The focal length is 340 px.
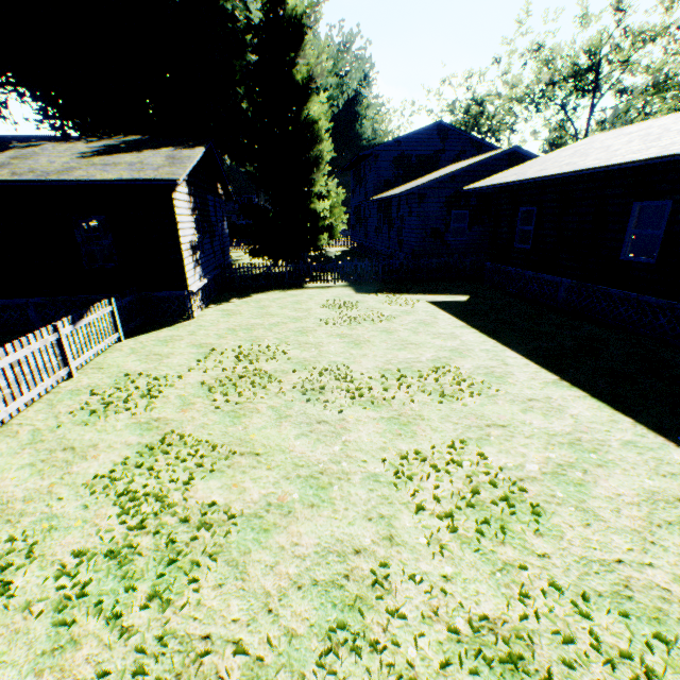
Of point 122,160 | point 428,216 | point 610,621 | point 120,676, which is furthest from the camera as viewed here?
point 428,216

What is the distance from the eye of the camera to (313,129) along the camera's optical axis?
18906 mm

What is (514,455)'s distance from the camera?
4980 mm

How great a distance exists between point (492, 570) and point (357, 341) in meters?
6.78

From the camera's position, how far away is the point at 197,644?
112 inches

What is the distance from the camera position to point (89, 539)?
3812 mm

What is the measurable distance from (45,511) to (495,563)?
527 cm

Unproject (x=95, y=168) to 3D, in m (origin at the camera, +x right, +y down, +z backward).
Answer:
(-7.30, -5.12, -10.14)

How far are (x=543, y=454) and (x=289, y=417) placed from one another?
13.3ft

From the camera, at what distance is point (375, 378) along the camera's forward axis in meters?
7.32

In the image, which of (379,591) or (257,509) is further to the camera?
(257,509)

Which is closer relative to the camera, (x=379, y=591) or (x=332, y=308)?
(x=379, y=591)

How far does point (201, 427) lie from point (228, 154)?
32.5m

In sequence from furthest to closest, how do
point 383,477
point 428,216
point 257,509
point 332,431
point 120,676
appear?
1. point 428,216
2. point 332,431
3. point 383,477
4. point 257,509
5. point 120,676

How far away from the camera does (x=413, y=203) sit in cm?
1928

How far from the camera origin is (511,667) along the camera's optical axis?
2.65 metres

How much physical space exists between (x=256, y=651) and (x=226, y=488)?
1.98m

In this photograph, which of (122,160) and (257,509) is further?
(122,160)

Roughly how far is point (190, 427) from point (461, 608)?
4.68m

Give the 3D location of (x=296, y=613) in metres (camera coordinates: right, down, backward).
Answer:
(-0.39, 2.45, -3.05)

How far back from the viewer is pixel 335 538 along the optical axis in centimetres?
376

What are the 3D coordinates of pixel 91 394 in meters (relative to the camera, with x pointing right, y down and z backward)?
(-5.09, 1.12, -6.97)

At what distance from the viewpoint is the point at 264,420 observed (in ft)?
19.7
